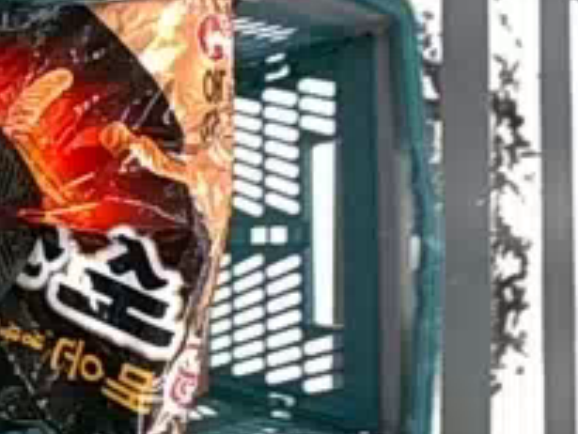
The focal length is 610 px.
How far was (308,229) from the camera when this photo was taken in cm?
30.5

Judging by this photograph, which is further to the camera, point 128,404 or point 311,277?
point 311,277

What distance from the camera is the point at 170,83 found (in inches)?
7.06

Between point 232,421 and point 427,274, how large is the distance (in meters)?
0.121

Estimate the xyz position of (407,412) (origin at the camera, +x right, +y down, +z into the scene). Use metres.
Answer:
(0.048, 0.081, 0.259)

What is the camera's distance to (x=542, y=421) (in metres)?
2.469

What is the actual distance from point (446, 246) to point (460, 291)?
6.77 inches

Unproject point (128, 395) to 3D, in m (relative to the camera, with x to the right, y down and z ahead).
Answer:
(-0.046, 0.052, 0.172)

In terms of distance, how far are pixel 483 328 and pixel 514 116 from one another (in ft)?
2.672

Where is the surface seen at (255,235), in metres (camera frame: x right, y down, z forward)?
(-0.019, 0.010, 0.331)

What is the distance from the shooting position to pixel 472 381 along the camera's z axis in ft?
6.904

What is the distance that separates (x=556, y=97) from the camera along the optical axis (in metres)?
2.673

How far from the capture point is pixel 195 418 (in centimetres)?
30.1

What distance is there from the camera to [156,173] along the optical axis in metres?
0.175

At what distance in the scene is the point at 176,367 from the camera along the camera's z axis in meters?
0.176

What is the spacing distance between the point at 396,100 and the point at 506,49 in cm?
229.9

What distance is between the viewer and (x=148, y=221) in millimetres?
174

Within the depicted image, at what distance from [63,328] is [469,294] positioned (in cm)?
206.2

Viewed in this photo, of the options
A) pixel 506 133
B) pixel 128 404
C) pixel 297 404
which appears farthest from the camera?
pixel 506 133

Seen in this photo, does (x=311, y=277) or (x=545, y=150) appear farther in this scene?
(x=545, y=150)

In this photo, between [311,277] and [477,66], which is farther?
[477,66]

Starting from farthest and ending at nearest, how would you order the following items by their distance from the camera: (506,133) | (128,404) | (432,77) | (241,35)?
(506,133) > (432,77) > (241,35) > (128,404)

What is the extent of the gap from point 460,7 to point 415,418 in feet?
6.917
